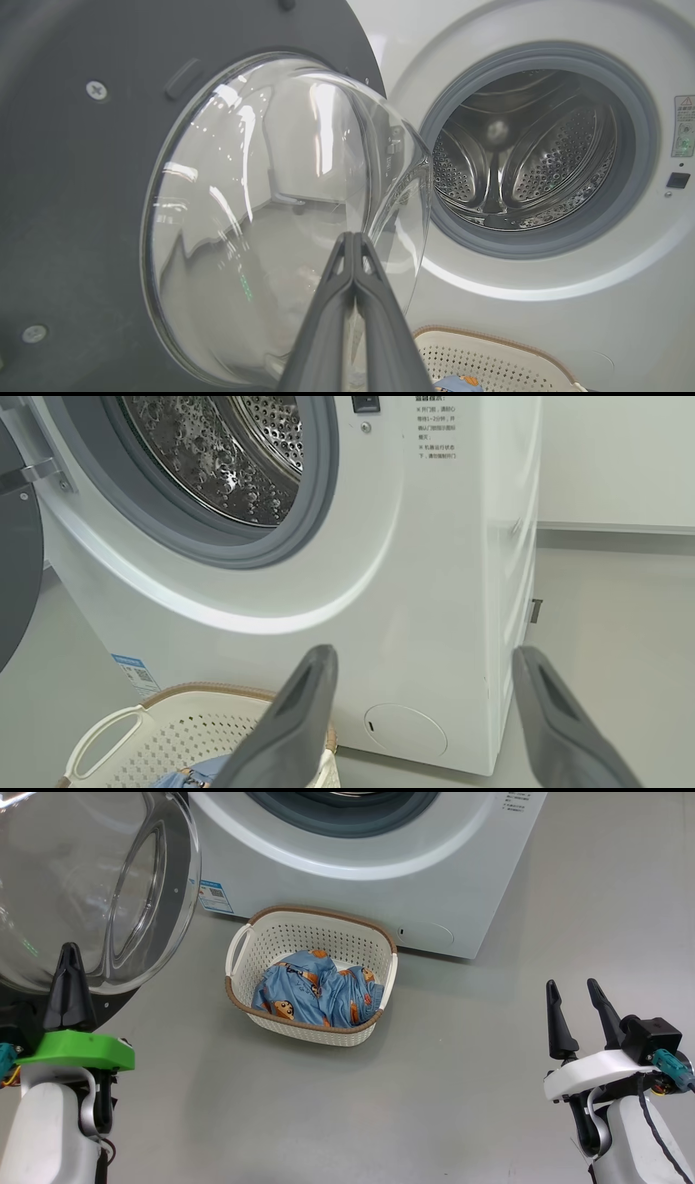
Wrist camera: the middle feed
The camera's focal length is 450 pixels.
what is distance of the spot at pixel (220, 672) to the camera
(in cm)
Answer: approximately 62.3 centimeters
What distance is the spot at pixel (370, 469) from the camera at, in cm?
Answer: approximately 39.9 centimeters
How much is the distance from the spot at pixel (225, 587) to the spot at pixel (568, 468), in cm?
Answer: approximately 75.7 centimeters
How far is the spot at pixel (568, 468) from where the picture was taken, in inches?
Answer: approximately 36.6 inches
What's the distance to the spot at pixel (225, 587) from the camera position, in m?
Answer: approximately 0.560 meters
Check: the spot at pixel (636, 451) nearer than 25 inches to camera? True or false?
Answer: false
